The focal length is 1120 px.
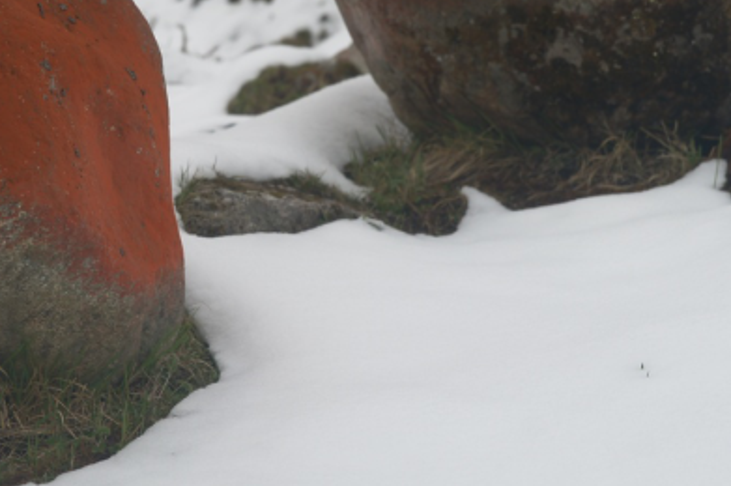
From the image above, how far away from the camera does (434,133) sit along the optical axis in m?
3.78

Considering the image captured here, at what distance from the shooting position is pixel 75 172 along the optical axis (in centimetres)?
222

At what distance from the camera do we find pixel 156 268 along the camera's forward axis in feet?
7.97

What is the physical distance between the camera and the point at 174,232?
259 centimetres

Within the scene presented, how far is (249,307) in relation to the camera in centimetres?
276

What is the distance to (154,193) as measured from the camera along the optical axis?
2.54 m

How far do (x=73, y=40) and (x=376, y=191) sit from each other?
1359mm

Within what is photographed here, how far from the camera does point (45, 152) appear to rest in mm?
2148

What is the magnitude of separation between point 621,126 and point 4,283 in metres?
2.04

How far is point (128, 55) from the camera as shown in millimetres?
2552

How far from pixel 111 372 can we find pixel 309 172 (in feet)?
4.35

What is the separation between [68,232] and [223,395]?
546 mm

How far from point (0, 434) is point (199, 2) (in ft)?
18.5

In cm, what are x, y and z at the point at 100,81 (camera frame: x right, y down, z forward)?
(-58, -35, 240)

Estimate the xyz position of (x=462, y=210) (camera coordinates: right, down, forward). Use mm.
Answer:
(299, -105, 3466)

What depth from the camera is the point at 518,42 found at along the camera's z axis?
3.30 meters

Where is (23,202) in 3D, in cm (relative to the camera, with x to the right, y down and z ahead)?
(-65, -8, 210)
